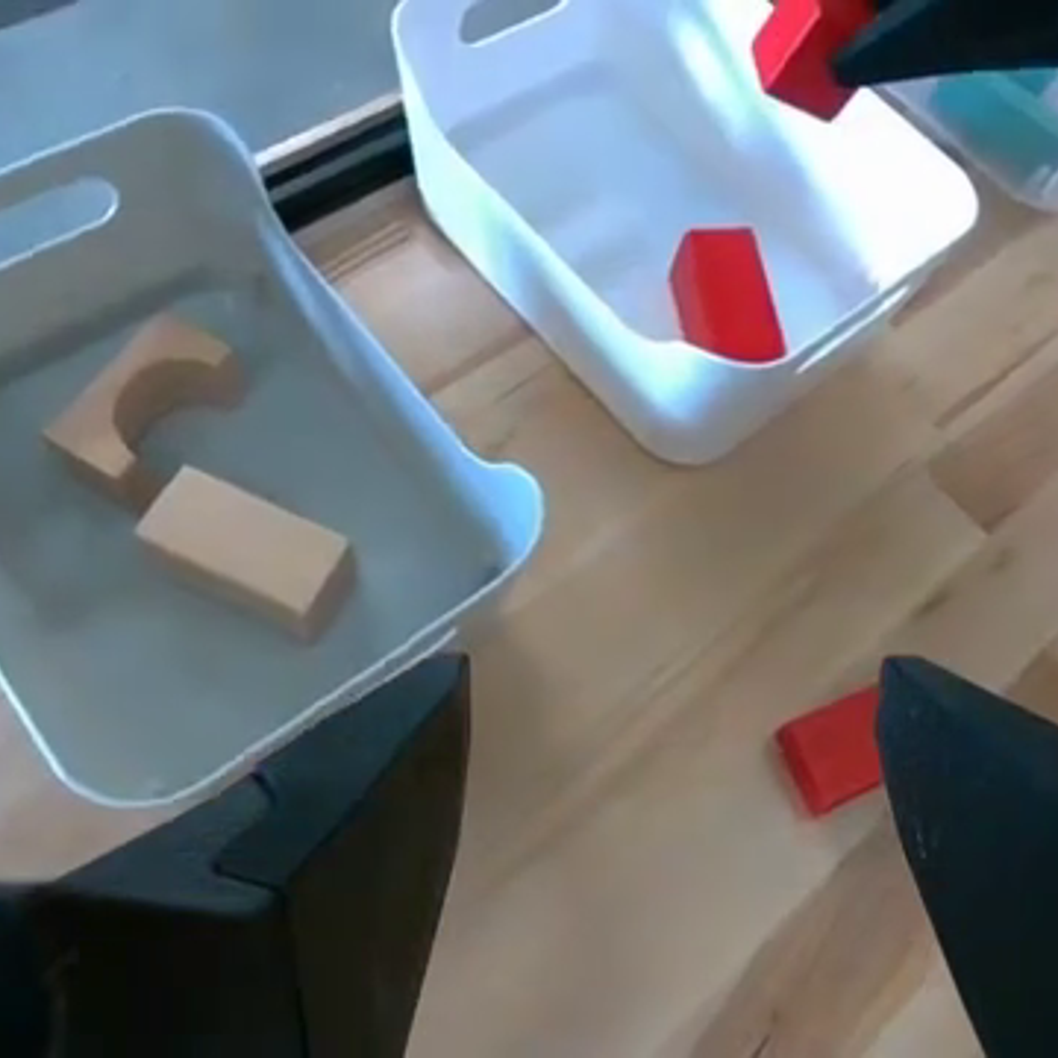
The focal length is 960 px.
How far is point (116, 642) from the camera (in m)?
0.312
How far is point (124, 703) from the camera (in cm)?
30.4
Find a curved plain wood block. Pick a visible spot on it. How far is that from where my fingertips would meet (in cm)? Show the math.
Where the fingertips would meet: at (691, 705), depth ≈ 11.0 cm
Curved plain wood block: at (168, 371), depth ≈ 32.8 cm
Forward = object depth - fingertip depth = 32.8 - 11.0 = 21.8 cm
Right of the fingertips ≈ -16.0 cm
Down from the fingertips ≈ -7.7 cm
Total distance = √(forward² + right² + down²) = √(21.8² + (-16.0)² + (-7.7)²) = 28.1 cm
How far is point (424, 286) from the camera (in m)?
0.391
